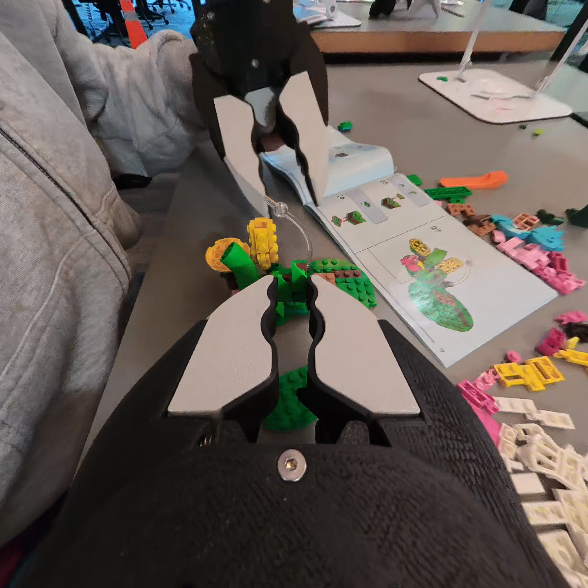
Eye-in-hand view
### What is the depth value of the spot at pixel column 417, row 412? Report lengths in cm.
Around 6.4 cm.

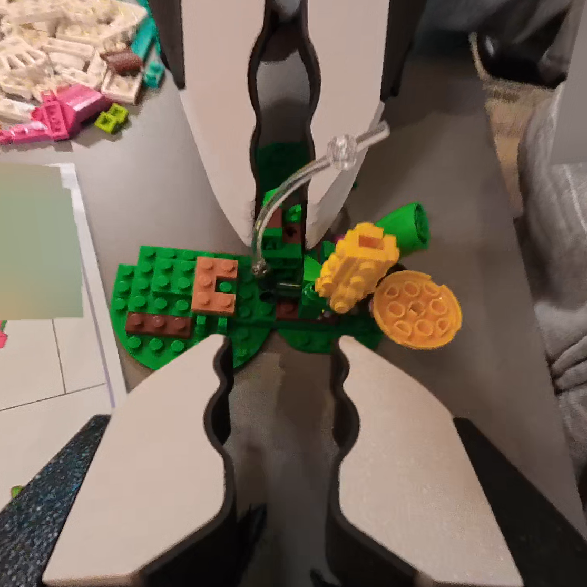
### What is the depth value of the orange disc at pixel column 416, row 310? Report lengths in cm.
Around 15.2 cm.

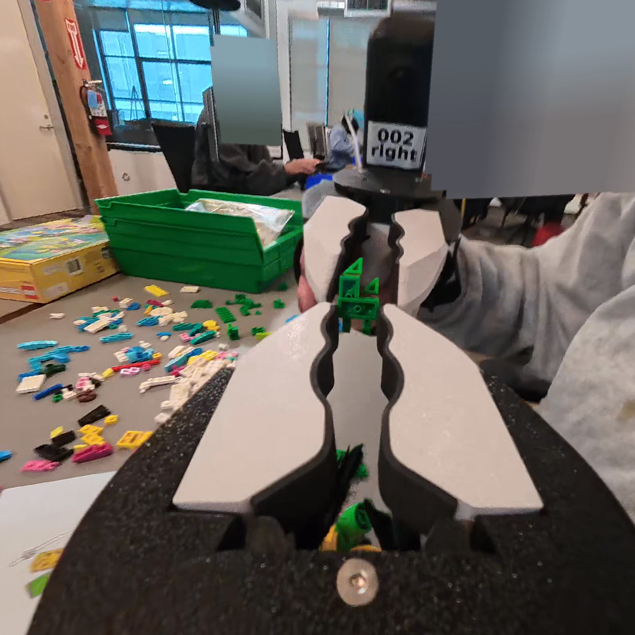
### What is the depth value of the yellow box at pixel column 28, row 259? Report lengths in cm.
Around 55.6 cm.

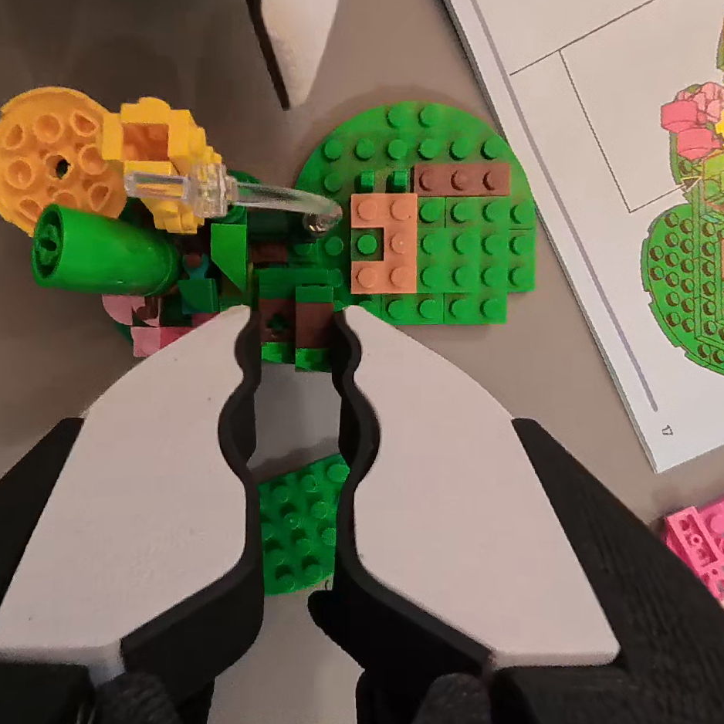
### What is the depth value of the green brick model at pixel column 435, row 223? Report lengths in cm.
Around 16.0 cm.

